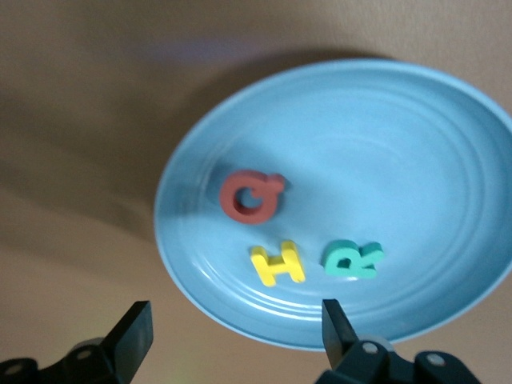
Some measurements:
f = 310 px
1. Does pointing the jaws straight at the blue plate seen at [416, 144] require an upward or a downward shift in the gripper camera image?
up
2. To get my fingers lined up with the blue plate seen at [416, 144], which way and how far do I move sideways, in centimeters? No need to be exact.
right: 9
